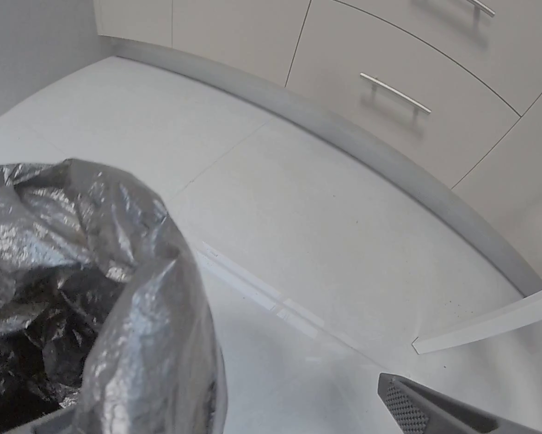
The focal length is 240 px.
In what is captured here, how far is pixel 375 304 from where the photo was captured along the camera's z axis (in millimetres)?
393

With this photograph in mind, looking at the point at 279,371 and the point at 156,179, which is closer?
the point at 279,371

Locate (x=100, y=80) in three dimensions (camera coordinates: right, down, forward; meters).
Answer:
(-0.560, -0.483, 0.659)

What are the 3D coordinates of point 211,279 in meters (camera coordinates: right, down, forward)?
(-0.094, 0.096, 0.357)

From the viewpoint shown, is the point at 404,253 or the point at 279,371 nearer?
the point at 279,371

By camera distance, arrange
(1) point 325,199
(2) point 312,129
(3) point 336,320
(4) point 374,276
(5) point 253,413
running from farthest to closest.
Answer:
(2) point 312,129, (1) point 325,199, (4) point 374,276, (3) point 336,320, (5) point 253,413

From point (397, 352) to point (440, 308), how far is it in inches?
6.43

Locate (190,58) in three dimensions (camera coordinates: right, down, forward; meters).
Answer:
(-0.242, -0.504, 0.674)

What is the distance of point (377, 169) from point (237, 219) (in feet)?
1.396

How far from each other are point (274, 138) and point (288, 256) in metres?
0.337

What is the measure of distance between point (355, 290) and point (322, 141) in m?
0.419

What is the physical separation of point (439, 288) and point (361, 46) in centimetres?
52.5

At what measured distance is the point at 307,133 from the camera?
66.4 centimetres

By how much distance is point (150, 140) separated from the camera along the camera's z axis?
0.517m

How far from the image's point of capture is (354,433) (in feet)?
0.834

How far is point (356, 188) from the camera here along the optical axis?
0.569 meters

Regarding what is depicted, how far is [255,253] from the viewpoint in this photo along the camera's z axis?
0.401m

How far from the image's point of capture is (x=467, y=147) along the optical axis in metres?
0.415

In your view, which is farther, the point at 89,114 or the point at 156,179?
the point at 89,114

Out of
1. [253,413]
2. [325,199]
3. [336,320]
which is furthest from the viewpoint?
[325,199]

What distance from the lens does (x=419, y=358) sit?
0.346m

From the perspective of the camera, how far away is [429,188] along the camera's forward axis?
570 millimetres

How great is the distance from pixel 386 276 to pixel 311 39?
0.508 m
